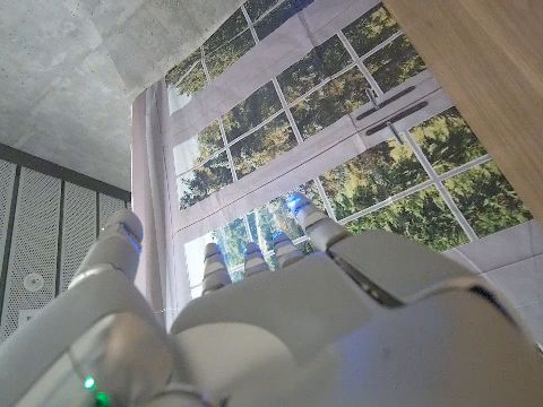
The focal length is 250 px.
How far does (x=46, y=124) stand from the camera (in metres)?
1.06

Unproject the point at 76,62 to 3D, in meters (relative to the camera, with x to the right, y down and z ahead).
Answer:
(-0.738, -0.489, 0.896)

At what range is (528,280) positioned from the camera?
42.7cm

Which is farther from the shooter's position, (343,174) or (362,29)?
(362,29)

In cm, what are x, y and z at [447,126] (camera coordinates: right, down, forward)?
(33.8, -13.8, 53.3)

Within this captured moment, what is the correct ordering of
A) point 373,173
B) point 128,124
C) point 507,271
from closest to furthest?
1. point 507,271
2. point 373,173
3. point 128,124

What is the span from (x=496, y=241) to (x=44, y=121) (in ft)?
5.10

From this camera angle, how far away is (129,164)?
4.570 ft

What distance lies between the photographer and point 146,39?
0.91 meters

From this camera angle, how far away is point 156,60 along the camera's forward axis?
98.1 cm

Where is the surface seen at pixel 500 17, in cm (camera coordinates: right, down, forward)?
(28.6, -21.5, 35.6)

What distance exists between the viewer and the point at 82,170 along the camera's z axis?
4.366 ft

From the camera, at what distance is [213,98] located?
823 mm

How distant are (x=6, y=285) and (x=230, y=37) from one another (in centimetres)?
123.0

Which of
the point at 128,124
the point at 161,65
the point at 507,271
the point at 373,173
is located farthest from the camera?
the point at 128,124

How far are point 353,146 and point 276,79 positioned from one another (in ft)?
1.00

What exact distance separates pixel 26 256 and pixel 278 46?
4.178ft

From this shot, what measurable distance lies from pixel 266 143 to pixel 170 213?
344mm

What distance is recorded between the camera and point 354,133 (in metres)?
0.60

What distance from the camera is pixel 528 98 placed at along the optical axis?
36.5 cm

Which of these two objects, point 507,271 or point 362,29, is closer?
point 507,271

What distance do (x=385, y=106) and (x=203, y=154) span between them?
49.7 cm

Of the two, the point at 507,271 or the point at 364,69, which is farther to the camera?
the point at 364,69
